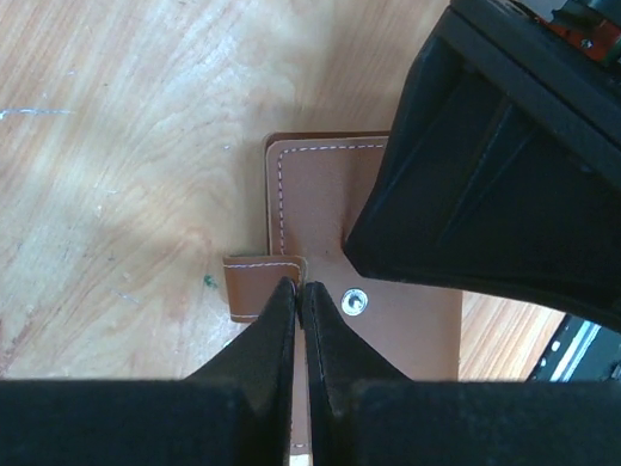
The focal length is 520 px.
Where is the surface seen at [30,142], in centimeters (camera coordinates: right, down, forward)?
(-8.1, -2.6, 14.6)

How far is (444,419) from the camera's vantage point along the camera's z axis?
1.28 inches

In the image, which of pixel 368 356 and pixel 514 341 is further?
pixel 514 341

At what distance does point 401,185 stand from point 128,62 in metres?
0.088

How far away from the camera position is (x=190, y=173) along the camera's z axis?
0.164 meters

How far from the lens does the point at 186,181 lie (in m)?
0.164

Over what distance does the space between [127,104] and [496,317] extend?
169 millimetres

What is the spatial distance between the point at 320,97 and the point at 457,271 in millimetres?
80

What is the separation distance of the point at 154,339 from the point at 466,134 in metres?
0.120

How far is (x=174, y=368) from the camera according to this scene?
179mm

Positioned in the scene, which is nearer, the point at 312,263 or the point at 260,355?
the point at 260,355

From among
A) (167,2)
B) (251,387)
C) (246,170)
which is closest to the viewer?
(251,387)

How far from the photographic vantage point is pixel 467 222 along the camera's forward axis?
121 millimetres

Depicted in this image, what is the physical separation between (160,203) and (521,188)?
0.351ft

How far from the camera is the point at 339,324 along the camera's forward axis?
105mm

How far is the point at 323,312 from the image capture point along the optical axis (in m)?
0.112

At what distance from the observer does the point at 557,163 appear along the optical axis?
0.102 m

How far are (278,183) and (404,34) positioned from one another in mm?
71

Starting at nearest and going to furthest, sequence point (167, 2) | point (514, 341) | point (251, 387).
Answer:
point (251, 387) < point (167, 2) < point (514, 341)

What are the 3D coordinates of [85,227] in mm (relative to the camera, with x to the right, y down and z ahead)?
(-69, -2, 157)

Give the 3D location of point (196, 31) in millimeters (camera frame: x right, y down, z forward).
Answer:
(-35, -61, 154)

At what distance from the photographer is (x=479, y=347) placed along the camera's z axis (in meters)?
0.224

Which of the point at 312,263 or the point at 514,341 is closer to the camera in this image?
the point at 312,263
